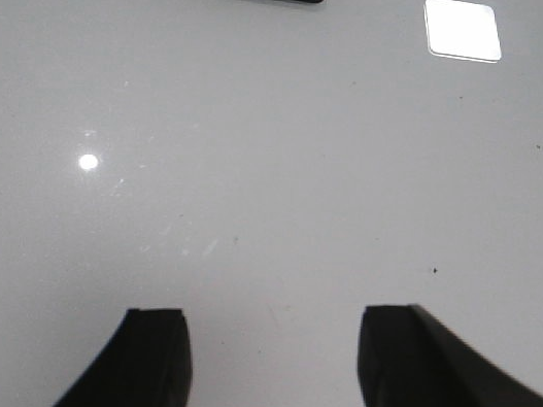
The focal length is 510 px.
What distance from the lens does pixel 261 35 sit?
1.536 ft

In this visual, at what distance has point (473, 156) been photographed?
437 millimetres

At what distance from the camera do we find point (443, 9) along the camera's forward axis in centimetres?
51.6

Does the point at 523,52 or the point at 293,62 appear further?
the point at 523,52

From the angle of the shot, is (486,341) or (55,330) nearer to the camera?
(55,330)

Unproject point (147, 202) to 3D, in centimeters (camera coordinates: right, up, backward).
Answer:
(-9.2, 0.1, -37.7)

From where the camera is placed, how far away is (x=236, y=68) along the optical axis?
1.466 ft

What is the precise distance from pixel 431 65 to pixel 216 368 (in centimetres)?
33.4

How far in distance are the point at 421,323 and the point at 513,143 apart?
1.298 feet

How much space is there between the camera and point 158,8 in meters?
0.466

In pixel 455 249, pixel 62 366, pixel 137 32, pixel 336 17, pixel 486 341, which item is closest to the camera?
pixel 62 366

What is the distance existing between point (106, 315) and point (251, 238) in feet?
0.373

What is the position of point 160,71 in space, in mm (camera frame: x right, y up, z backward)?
(-95, 113, -435)

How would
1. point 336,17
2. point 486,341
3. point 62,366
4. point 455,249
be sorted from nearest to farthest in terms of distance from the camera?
1. point 62,366
2. point 486,341
3. point 455,249
4. point 336,17

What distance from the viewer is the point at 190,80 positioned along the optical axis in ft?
1.424

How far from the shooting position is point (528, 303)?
0.381 metres

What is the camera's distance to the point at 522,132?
456mm

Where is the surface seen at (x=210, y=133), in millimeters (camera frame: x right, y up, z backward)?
(-49, 57, -412)

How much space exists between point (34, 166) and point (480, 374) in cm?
36.6

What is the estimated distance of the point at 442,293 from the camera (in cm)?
37.6

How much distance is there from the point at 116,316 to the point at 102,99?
18.1cm

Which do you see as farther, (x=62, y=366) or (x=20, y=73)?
(x=20, y=73)

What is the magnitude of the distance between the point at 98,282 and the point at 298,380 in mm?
150
